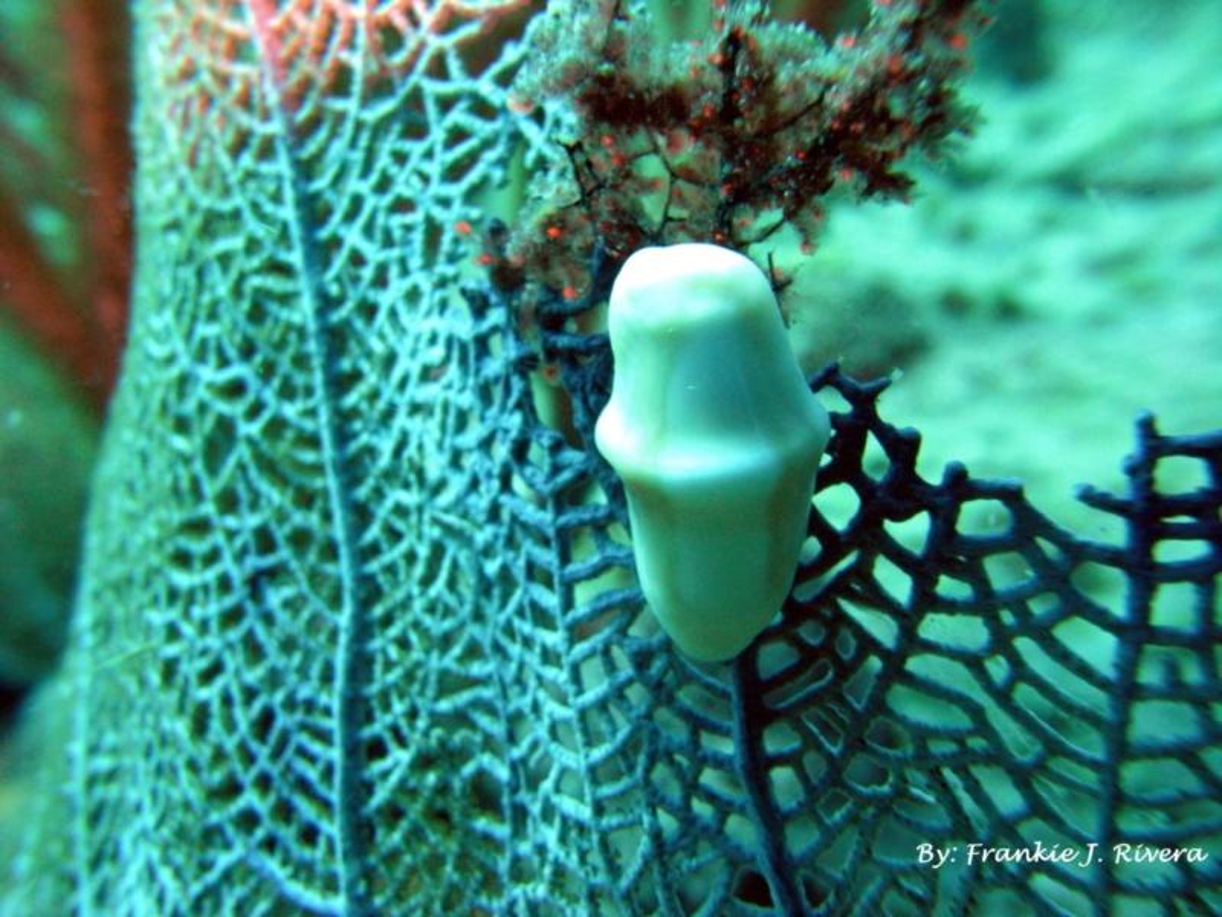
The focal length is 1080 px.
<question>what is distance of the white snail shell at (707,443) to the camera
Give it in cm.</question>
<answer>6.4 cm.</answer>
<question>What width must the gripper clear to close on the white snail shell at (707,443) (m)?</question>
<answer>0.014 m.</answer>
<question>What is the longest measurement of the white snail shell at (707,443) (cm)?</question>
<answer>2.5 cm.</answer>
